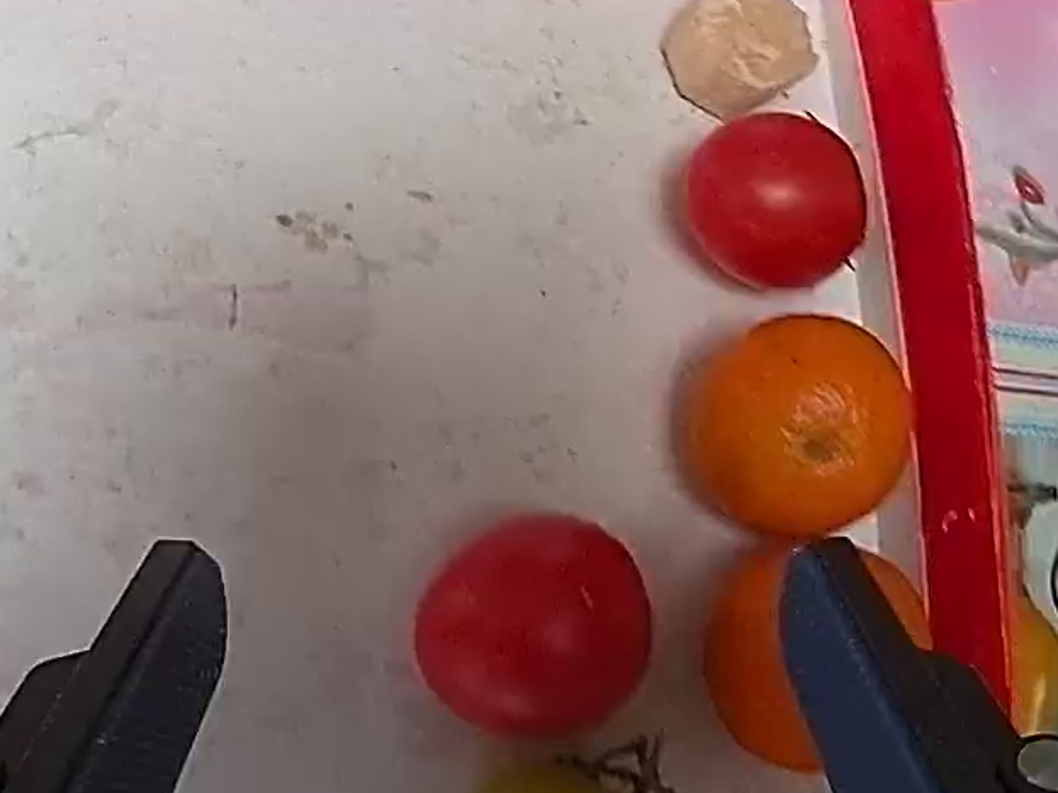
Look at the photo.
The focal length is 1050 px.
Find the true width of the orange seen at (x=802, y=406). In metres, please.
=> 0.036 m
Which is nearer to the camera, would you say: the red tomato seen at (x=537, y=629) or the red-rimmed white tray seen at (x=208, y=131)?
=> the red tomato
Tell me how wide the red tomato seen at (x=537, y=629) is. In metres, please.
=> 0.032 m
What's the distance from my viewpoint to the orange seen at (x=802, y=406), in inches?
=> 5.8 in
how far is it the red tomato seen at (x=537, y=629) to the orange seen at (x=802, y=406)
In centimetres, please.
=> 5.1 cm
